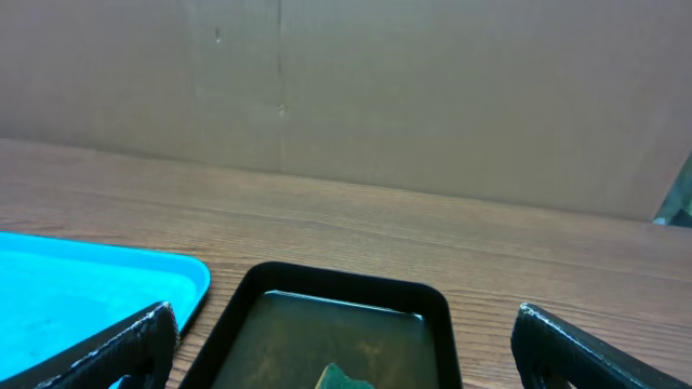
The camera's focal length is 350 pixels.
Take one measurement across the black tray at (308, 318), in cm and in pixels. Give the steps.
Real size ≈ 19.1 cm
Edges: (215, 325), (451, 325)
Apparent size = 451 − 215 = 236 px
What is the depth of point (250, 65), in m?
0.57
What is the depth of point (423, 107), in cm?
56.6
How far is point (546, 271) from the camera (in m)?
0.44
